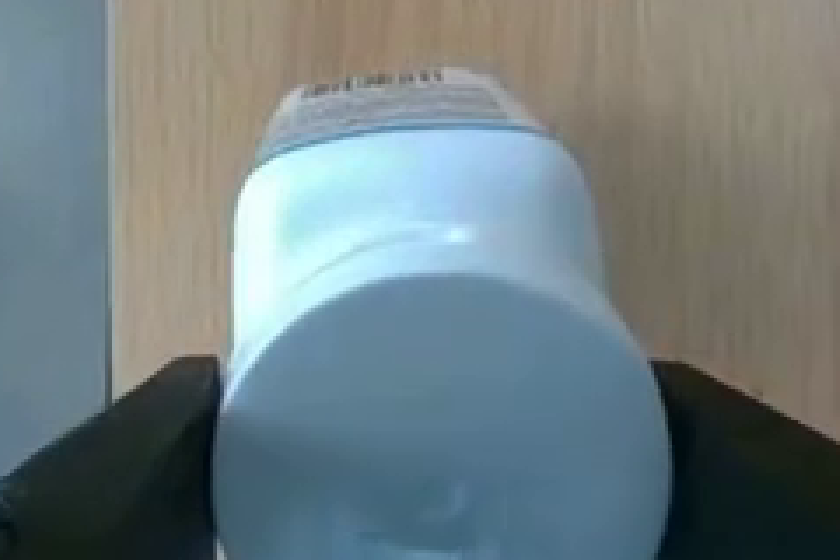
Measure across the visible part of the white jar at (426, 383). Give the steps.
Actual size ≈ 3.4 cm
Edges: (225, 383), (652, 383)
Apparent size = 652 - 225 = 427 px
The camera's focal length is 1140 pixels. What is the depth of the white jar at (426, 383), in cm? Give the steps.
Distance = focal length * actual size / apparent size = 1140 * 3.4 / 427 = 9.1 cm
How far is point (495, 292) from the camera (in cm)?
8.9
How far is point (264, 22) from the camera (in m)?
0.19
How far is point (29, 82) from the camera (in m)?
1.07
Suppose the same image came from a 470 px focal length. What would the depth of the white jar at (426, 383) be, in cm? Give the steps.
Distance = focal length * actual size / apparent size = 470 * 3.4 / 427 = 3.7 cm
